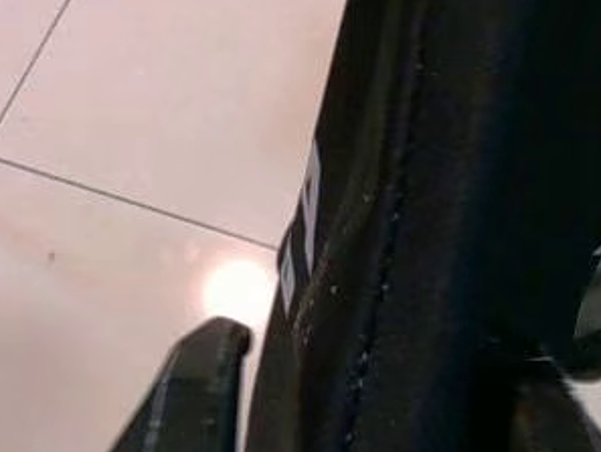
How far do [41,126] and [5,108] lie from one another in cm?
5.7

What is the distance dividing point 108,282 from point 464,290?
2.941 ft

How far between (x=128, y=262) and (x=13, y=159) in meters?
0.21

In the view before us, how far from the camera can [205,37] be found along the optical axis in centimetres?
106.7

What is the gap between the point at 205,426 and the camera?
0.08m

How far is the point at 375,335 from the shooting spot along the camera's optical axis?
0.08 m

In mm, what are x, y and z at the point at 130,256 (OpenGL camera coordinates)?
(-200, -35, -954)

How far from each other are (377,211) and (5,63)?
1.07 meters

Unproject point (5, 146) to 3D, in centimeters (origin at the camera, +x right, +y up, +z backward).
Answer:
(-36.9, 9.8, -101.2)

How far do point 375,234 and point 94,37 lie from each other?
41.57 inches

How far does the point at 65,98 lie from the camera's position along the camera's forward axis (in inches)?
40.82

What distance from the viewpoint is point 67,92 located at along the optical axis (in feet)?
3.42

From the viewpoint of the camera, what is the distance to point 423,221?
0.272 ft

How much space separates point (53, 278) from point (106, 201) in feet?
0.36

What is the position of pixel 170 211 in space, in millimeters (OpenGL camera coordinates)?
(-155, 17, -974)

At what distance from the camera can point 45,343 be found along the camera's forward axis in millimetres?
918

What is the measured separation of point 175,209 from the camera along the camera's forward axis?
97.5 cm

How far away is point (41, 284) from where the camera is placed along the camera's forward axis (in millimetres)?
944
